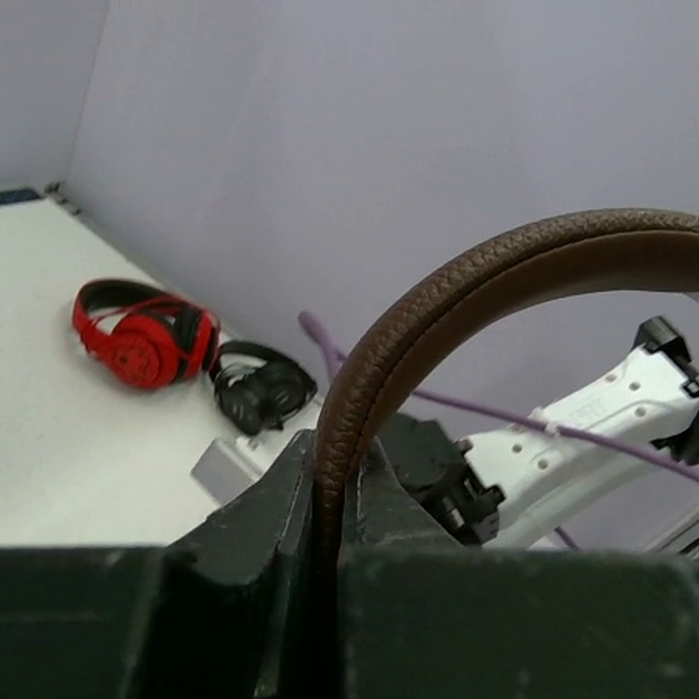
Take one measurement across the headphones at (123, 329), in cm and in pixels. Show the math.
Physical span ≈ 17.0 cm
Opposite edges: (73, 313), (216, 360)
Apparent span = √((216 − 73)² + (360 − 313)²) = 151 px
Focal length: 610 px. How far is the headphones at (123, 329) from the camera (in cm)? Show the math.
Distance = focal length × physical span ÷ apparent span = 610 × 17.0 ÷ 151 = 68.7 cm
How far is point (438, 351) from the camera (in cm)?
11.6
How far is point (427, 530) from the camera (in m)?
0.087
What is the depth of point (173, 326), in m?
0.706
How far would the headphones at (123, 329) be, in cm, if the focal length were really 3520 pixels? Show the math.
Distance = focal length × physical span ÷ apparent span = 3520 × 17.0 ÷ 151 = 396.3 cm
